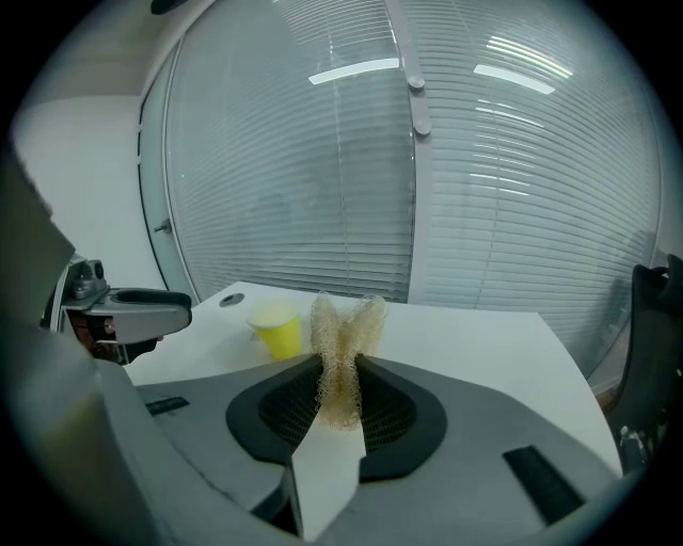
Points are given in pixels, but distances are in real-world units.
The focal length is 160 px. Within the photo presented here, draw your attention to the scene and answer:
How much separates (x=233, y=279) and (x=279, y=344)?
19.85 inches

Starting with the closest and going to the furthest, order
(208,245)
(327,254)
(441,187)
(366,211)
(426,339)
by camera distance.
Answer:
(426,339), (441,187), (366,211), (327,254), (208,245)

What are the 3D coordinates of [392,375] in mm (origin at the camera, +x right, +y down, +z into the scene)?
(26, 54, 73)

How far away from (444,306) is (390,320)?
6.72 inches

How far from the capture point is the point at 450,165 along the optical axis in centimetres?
22.6

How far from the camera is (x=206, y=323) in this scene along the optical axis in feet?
0.895

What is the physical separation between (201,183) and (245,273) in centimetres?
37.5

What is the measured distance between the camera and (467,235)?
0.859 feet

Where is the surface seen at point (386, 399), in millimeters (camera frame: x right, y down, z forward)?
(22, 62, 64)

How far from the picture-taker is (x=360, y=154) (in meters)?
0.275

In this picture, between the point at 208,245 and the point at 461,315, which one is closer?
the point at 461,315

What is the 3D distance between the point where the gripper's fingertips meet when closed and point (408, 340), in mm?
165

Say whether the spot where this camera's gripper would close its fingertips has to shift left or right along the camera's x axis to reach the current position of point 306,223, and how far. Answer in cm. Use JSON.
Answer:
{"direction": "left", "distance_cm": 7.8}

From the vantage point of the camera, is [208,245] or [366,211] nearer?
[366,211]

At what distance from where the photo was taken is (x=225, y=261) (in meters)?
0.529

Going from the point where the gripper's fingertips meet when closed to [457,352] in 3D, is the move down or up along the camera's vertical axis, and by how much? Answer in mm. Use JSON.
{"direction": "down", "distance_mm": 63}

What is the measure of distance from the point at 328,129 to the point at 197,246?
2.271 ft

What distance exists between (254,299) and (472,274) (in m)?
0.493

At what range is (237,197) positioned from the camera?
1.325ft

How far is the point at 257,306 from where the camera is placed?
0.661 ft

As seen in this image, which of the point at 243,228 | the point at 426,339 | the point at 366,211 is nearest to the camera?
the point at 426,339

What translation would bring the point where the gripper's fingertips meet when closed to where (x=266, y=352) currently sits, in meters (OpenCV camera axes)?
(-0.108, 0.071, 0.110)

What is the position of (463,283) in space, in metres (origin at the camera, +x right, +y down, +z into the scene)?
(0.263, 0.027, 0.300)

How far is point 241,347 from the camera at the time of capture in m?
0.224

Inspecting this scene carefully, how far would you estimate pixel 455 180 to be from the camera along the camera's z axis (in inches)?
9.19

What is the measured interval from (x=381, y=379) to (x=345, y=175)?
0.342 meters

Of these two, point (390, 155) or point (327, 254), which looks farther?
point (327, 254)
